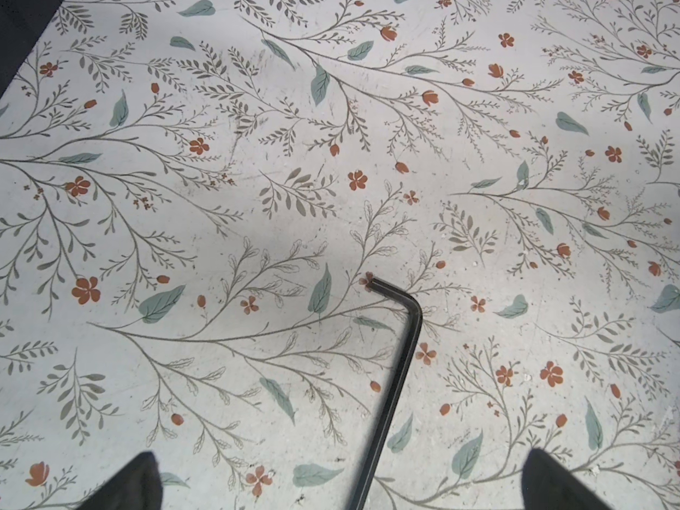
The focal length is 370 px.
The black hex key near <394, 387> lies roughly one hundred sixty-four millimetres from the fingertips.
